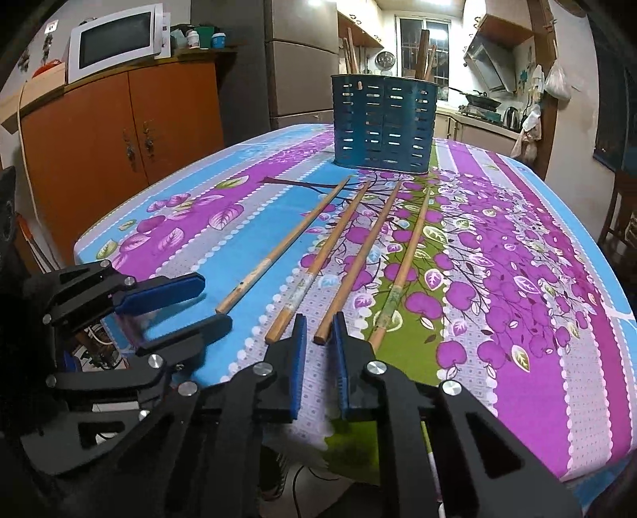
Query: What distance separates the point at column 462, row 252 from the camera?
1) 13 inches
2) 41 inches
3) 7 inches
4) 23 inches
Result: 3)
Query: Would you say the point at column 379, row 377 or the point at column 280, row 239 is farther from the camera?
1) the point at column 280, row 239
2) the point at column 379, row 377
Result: 1)
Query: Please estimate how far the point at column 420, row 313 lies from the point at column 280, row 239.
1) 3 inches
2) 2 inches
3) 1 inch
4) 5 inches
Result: 4)
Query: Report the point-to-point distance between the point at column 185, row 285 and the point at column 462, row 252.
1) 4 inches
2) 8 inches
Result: 2)
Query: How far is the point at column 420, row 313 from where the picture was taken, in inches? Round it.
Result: 5 inches
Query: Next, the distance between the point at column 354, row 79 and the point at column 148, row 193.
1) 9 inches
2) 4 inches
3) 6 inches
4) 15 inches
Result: 4)
